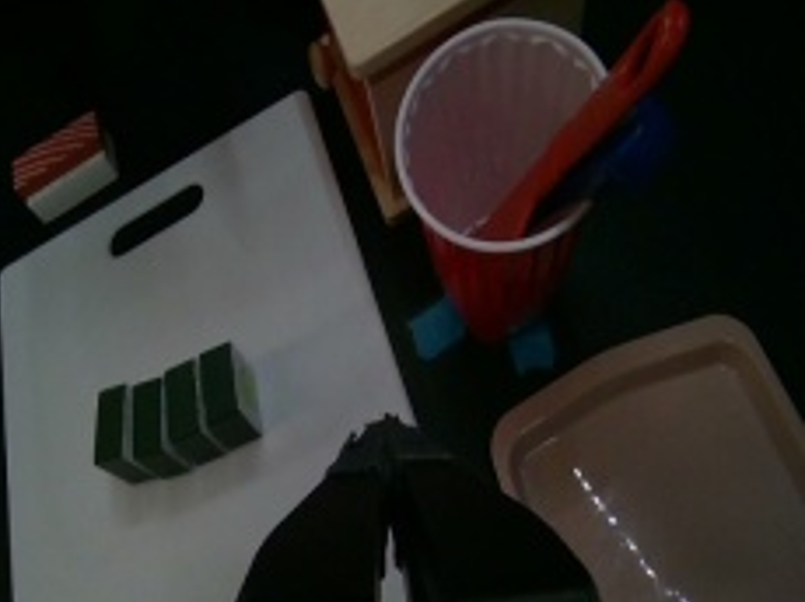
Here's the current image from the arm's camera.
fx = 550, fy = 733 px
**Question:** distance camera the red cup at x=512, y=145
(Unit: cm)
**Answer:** Approx. 31.7 centimeters

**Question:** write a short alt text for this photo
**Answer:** a dim view from above a gripper, showing a white board with green blocks, a red cup and a tray on a dark surface.

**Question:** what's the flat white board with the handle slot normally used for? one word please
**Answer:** cutting

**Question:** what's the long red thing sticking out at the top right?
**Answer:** the handle of a utensil

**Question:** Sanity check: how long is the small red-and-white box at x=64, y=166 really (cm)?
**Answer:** Approx. 8.0 centimeters

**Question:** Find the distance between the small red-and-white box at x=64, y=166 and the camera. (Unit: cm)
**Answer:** Approx. 44.1 centimeters

